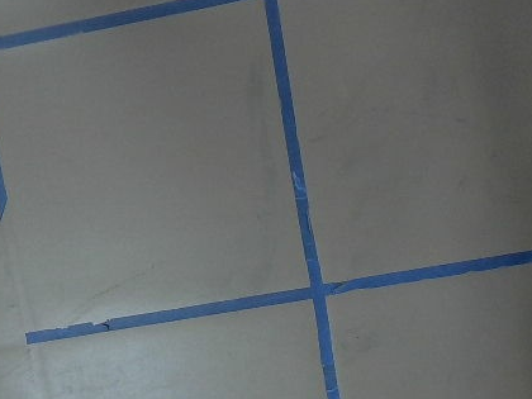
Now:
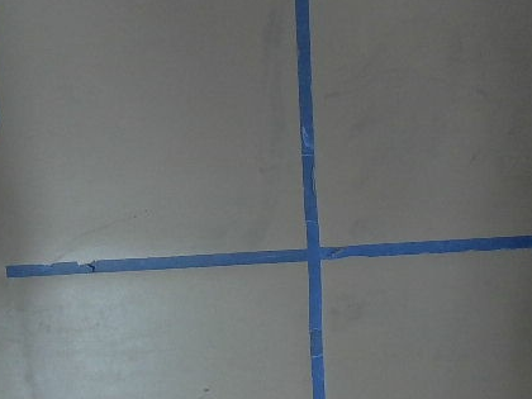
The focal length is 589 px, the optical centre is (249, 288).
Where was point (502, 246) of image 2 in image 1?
[500, 264]
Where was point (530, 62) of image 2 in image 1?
[503, 87]
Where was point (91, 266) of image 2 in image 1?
[106, 325]
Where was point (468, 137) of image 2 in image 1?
[453, 164]
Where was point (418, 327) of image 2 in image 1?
[428, 351]
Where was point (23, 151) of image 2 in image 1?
[32, 223]
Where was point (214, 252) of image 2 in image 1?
[222, 299]
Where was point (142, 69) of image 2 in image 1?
[136, 135]
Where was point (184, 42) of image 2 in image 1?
[173, 106]
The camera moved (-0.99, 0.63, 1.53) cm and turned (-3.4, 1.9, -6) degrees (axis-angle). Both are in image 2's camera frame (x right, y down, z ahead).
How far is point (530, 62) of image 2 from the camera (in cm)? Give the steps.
Same point in image 1: (503, 87)
Lens distortion: small
With the camera's turn undone = (503, 87) rotated by (3.4, -1.9, 6) degrees = (507, 78)
Disparity in x = 507 − 530 = -23 px
Pixels from centre = 507 − 249 = 258 px
Depth = (focal length × move right − pixels from centre × move ahead) / disparity = (589 × (-0.99) − 258 × 1.53) / (-23) = (-583.11 − 394.74) / (-23) = -977.85 / (-23) = 42.5 cm
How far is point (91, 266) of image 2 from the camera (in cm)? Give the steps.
Same point in image 1: (106, 325)
Lens distortion: small
With the camera's turn undone = (106, 325) rotated by (3.4, -1.9, 6) degrees = (84, 274)
Disparity in y = 274 − 266 = 8 px, too small to triangulate
Depth ≈ 47.8 cm
